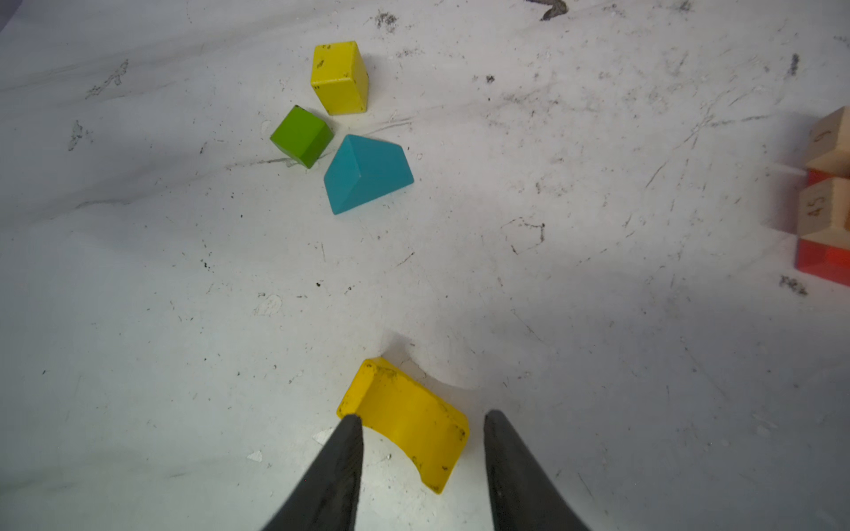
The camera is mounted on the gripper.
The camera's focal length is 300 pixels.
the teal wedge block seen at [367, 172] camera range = 17.7cm.
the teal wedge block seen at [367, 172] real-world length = 5.6cm.
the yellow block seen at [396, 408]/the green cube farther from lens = The green cube.
